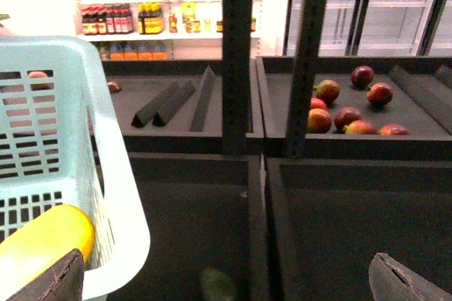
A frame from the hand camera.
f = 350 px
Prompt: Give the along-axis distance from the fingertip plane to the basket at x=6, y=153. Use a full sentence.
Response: The approach-axis offset between the TCP and the basket at x=6, y=153 is 29 centimeters.

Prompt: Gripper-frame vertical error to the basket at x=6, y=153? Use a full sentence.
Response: For the arm to point straight at the basket at x=6, y=153, its up/down shift in the gripper's frame is 10 centimeters down.

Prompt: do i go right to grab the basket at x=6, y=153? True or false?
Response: False.

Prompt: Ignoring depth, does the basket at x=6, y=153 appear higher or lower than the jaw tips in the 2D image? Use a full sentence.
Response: The basket at x=6, y=153 is higher in the 2D image.

